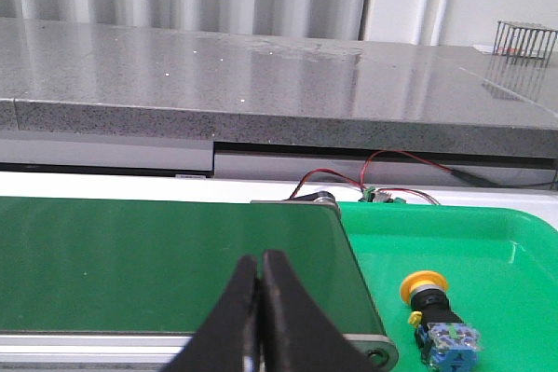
(1) How far is the green tray at (x=496, y=254) laterally from where the fingertips are? Reply in plain English.
Solution: 22cm to the right, approximately.
(2) What is the remaining forward travel for the fingers to reach the green tray at (x=496, y=254)? Reply in plain English.
Solution: 27cm more.
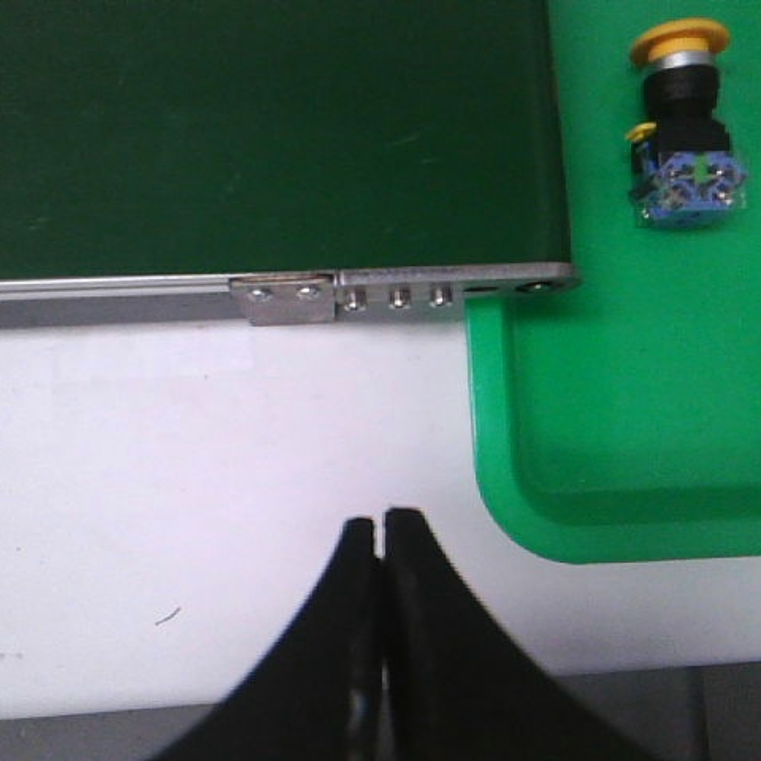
(3) How far is the green tray at (x=687, y=405) laterally from where the fingertips are? Reply in plain English.
Solution: 12cm to the right, approximately.
(4) What is the remaining forward travel for the fingers to reach the green tray at (x=687, y=405)? Reply in plain English.
Solution: 18cm more.
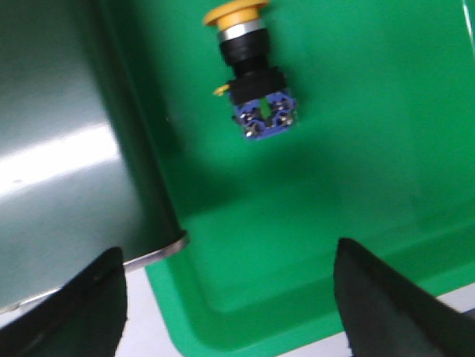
(5) How far is the green tray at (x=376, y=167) laterally from where the fingertips are? Reply in plain English.
Solution: 10cm to the right, approximately.
(6) What is the remaining forward travel for the fingers to reach the green tray? Reply in plain English.
Solution: 14cm more.
